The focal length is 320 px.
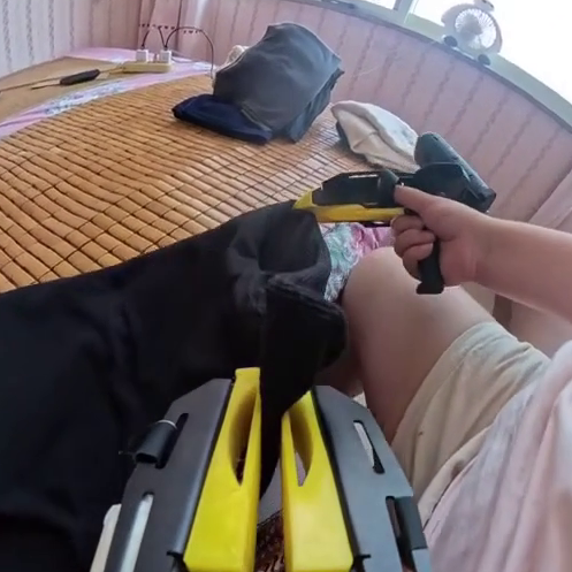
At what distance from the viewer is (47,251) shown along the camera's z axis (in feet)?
1.343

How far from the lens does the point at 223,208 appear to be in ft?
1.783

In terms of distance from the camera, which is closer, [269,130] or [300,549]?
[300,549]

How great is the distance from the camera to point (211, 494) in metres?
0.064

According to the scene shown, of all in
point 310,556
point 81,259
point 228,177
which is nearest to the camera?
point 310,556

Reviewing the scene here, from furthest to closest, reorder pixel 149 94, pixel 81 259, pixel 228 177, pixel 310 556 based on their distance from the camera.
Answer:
pixel 149 94, pixel 228 177, pixel 81 259, pixel 310 556

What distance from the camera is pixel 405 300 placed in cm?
37.5

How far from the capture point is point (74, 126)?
711 millimetres

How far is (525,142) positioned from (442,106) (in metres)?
0.421

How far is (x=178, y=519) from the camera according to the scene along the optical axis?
5.6cm

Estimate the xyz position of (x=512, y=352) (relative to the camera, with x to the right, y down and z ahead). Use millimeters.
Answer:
(210, 50, 253)

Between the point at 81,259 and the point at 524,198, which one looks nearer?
the point at 81,259

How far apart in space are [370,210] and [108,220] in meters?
0.393

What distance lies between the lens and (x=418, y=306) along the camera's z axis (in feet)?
1.173

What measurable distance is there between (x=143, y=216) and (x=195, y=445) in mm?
487

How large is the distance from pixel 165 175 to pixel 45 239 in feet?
0.813

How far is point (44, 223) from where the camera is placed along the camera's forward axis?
450 mm

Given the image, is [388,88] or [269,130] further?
[388,88]

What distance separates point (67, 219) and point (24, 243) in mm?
79

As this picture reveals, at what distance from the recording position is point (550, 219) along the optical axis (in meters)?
1.233

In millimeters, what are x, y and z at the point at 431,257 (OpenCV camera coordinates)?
(134, -31, 288)

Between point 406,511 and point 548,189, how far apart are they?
1817mm

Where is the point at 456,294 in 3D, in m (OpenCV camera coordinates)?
(0.201, 0.001, 0.358)
